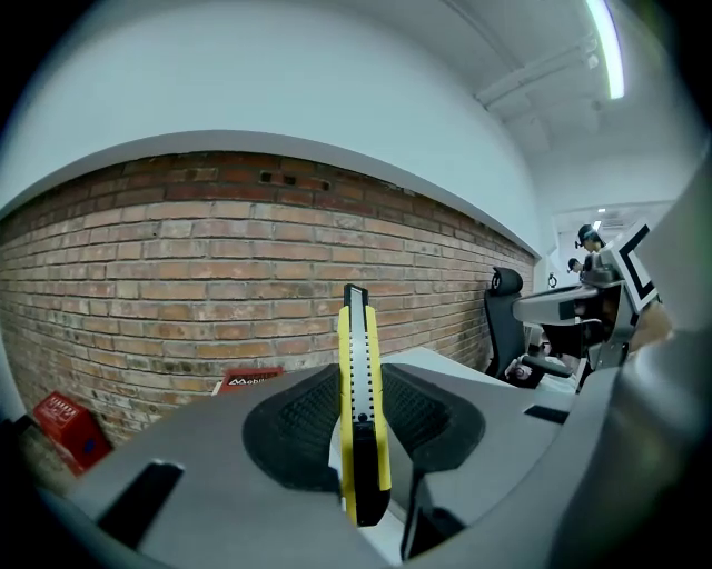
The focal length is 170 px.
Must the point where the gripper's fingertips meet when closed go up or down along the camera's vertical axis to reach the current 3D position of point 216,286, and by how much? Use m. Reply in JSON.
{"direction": "up", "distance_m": 0.046}

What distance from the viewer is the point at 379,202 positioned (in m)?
0.597

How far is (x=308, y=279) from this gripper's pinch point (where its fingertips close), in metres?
0.422

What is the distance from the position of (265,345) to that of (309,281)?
0.232m

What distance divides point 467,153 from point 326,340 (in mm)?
1122

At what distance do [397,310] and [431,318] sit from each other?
212 mm

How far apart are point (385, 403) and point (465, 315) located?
3.271 ft

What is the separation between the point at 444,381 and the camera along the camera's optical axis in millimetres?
74

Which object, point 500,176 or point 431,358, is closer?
point 431,358

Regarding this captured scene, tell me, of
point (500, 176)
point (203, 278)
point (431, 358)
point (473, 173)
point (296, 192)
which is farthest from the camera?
point (500, 176)

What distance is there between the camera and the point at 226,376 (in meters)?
0.358

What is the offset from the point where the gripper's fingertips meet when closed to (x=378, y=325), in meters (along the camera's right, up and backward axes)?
(0.069, -0.101, -0.501)

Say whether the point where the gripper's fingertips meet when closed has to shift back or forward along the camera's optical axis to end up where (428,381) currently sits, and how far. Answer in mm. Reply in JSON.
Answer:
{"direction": "back", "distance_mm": 33}

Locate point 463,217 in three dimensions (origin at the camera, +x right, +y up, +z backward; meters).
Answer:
(0.610, 0.386, -0.845)

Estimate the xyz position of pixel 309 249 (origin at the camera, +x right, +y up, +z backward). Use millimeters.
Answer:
(-147, 104, -494)

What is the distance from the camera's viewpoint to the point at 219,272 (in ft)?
1.259

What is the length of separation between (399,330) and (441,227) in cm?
53.5

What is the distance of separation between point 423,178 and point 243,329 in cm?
75.5

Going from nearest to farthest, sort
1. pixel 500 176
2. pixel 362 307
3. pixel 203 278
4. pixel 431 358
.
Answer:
pixel 362 307 < pixel 203 278 < pixel 431 358 < pixel 500 176

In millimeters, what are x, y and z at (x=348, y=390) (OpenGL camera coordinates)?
(-6, -73, -102)

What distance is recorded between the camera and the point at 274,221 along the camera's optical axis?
0.444 meters

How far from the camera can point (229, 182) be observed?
1.234 ft

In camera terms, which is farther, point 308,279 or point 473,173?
point 473,173

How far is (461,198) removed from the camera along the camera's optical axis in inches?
24.40

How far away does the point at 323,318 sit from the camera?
0.519 m

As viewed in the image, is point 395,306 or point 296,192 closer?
point 296,192

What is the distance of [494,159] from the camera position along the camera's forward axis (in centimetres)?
85.2
